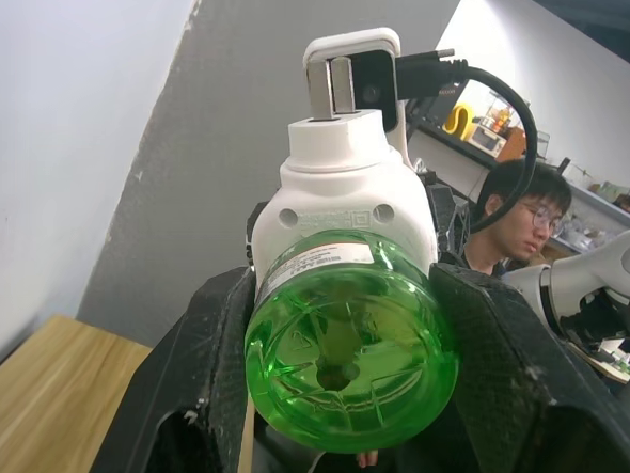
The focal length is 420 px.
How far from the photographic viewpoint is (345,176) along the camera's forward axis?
0.106m

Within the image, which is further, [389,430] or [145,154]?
[145,154]

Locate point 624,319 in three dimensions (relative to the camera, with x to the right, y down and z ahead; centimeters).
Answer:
(21.5, 5.8, 29.3)

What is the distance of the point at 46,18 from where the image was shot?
29.3 centimetres

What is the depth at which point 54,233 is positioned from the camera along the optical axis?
0.455m

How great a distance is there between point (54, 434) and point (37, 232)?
0.194 metres

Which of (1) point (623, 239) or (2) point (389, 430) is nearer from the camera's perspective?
(2) point (389, 430)

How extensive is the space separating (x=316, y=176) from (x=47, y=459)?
1.352ft

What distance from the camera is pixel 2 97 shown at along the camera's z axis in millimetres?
276

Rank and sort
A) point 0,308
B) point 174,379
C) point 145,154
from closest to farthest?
point 174,379 < point 0,308 < point 145,154

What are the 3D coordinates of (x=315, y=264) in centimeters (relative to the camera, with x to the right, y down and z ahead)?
(0.0, 0.6, 8.5)

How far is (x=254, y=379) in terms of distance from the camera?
8.6 cm

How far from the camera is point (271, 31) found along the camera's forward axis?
0.616 meters

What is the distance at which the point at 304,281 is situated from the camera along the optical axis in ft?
0.266

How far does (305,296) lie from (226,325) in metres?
0.016

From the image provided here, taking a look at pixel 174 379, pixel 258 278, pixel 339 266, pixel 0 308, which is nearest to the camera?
pixel 174 379

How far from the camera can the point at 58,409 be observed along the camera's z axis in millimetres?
413

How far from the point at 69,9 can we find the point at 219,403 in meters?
0.367

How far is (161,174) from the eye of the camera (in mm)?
696

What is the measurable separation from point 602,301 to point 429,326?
0.295 metres

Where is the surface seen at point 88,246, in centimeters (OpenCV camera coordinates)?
(-33.2, 1.4, 60.7)

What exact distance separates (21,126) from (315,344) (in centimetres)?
33.3

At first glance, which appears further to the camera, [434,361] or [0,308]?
[0,308]
